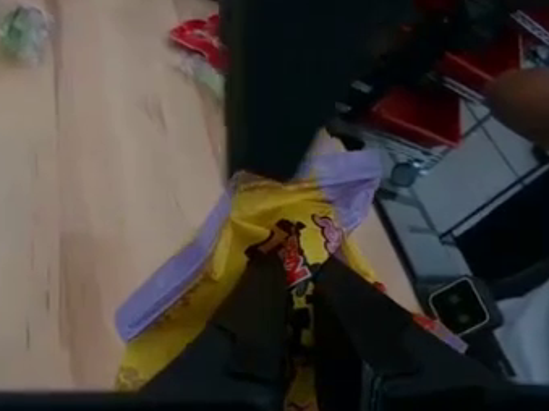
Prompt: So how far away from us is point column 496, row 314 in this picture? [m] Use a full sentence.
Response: The estimated depth of point column 496, row 314 from the camera is 0.456 meters.

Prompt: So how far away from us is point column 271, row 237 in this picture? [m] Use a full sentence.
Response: The estimated depth of point column 271, row 237 from the camera is 0.105 meters.

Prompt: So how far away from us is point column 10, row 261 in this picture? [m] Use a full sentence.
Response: The estimated depth of point column 10, row 261 from the camera is 0.271 meters.

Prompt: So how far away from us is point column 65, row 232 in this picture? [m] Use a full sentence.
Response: The estimated depth of point column 65, row 232 from the camera is 0.303 meters.

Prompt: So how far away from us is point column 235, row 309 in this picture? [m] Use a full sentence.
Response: The estimated depth of point column 235, row 309 from the camera is 0.080 meters.

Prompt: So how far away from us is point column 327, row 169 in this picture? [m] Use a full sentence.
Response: The estimated depth of point column 327, row 169 from the camera is 0.116 meters.

